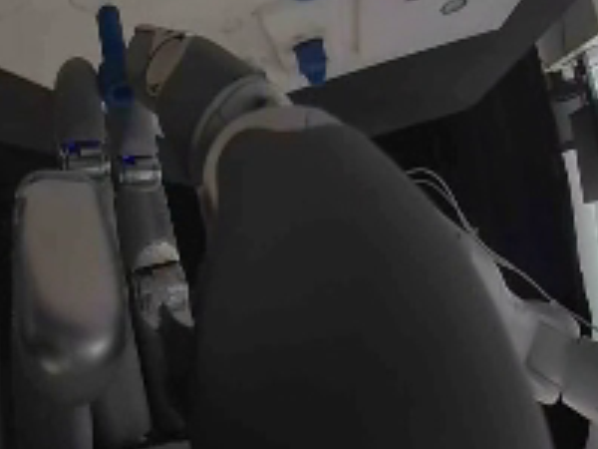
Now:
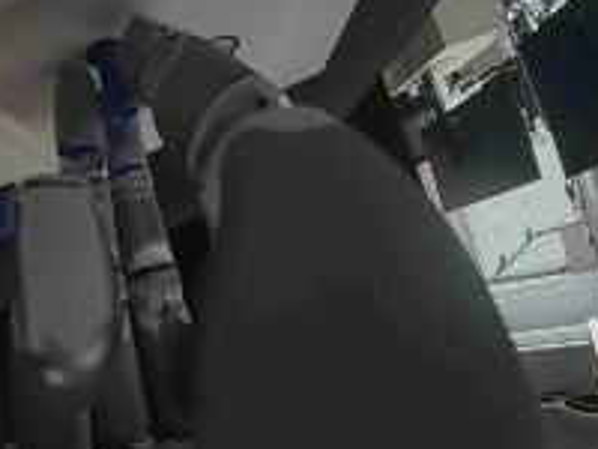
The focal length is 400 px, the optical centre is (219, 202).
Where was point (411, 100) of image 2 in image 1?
[564, 81]
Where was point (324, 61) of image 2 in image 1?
[502, 18]
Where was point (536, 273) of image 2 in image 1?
out of view
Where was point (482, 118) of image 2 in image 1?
out of view
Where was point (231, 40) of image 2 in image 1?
[463, 2]
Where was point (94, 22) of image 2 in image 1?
out of view
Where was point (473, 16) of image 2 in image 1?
out of view
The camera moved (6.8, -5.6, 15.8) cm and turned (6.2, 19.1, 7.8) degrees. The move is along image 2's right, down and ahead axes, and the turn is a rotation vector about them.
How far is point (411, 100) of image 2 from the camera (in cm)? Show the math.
Match in image 1: (564, 81)
Lens distortion: too large to triangulate
Depth ≈ 218.0 cm
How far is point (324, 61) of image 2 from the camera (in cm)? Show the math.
Match in image 1: (502, 18)
Lens distortion: too large to triangulate
Depth ≈ 25.3 cm
